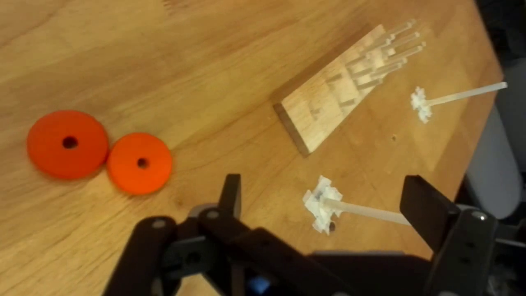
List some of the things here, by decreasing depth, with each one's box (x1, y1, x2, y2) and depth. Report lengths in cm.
gray chair: [466, 106, 524, 219]; 109.8 cm
wooden stick: [425, 82, 508, 106]; 41.9 cm
wooden stick: [364, 38, 391, 53]; 36.4 cm
wooden stick: [371, 58, 407, 77]; 34.5 cm
wooden stick: [356, 78, 383, 90]; 34.3 cm
wooden peg board: [275, 25, 406, 155]; 27.4 cm
wooden stick: [320, 197, 411, 225]; 22.8 cm
orange wooden disc: [107, 133, 172, 194]; 18.1 cm
orange wooden disc: [26, 110, 109, 179]; 16.3 cm

